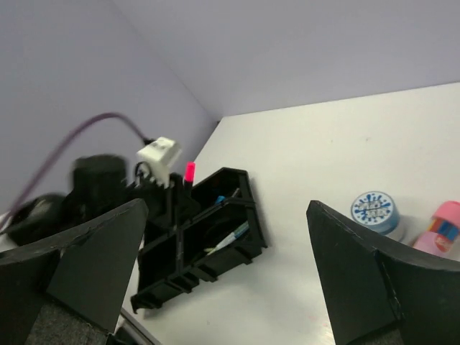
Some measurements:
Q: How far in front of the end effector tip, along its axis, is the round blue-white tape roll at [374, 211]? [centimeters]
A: 14.2 cm
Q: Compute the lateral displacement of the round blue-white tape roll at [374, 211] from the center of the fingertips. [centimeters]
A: 21.1 cm right
